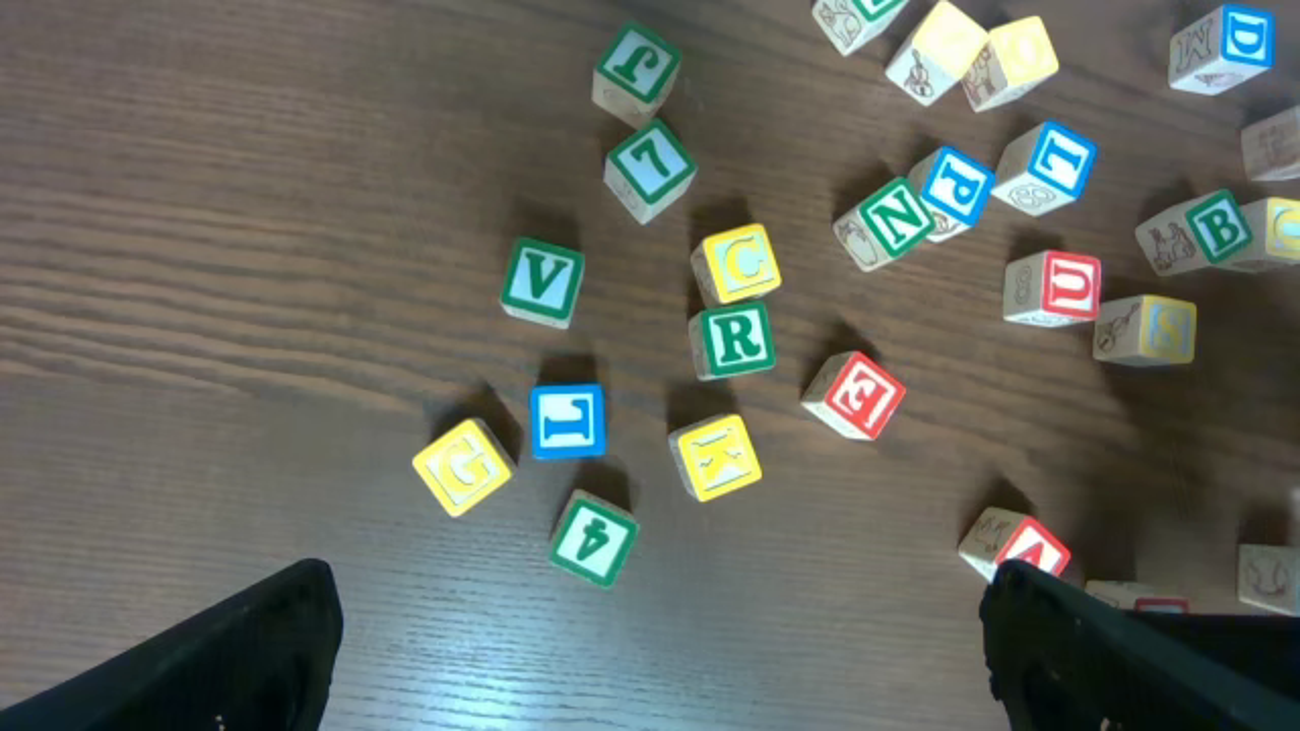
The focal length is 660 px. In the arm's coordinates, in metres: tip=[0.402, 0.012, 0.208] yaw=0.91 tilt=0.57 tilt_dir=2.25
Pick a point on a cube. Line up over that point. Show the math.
Cube: at (462, 466)
Where the gripper would land: (589, 490)
Offset right in the image ≈ -0.053 m
Offset up in the image ≈ 0.009 m
Image right, in the arm's axes = (cos(yaw), sin(yaw)) = (cos(0.91), sin(0.91)) = (0.614, 0.790)
Image up, in the arm's axes = (-sin(yaw), cos(yaw)) = (-0.790, 0.614)
Move = offset right × image right + offset up × image up = -0.053 × (0.614, 0.790) + 0.009 × (-0.790, 0.614) = (-0.040, -0.036) m
Target = tip + move = (0.402, 0.012) + (-0.040, -0.036) = (0.362, -0.024) m
Length of the move = √((-0.040)² + (-0.036)²) = 0.054 m
Lined up already (within 0.02 m)? 0.054 ≥ 0.02, so no
